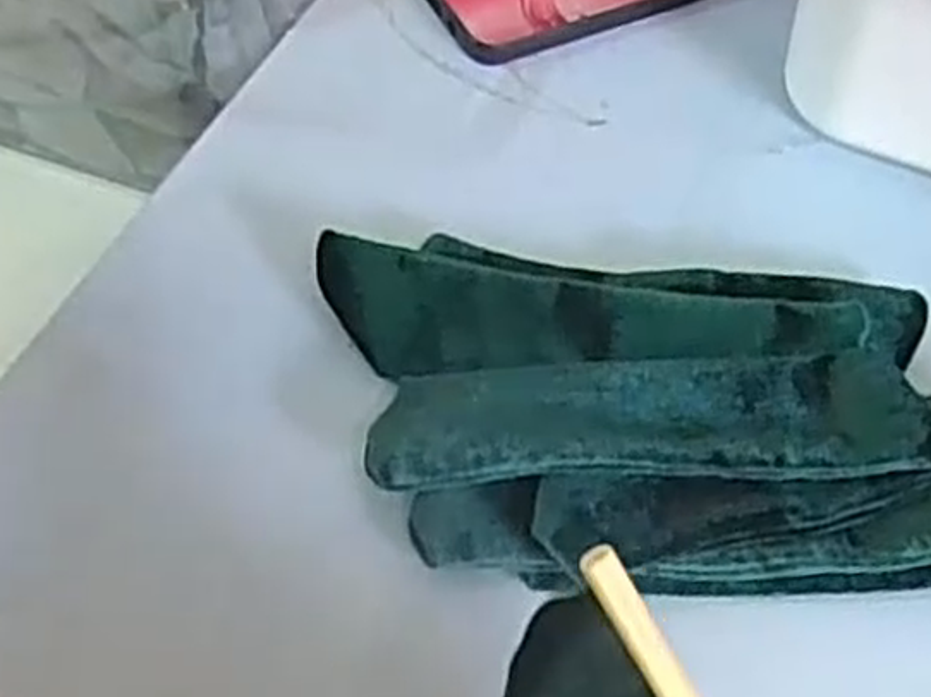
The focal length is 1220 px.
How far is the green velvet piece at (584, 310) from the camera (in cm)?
41.4
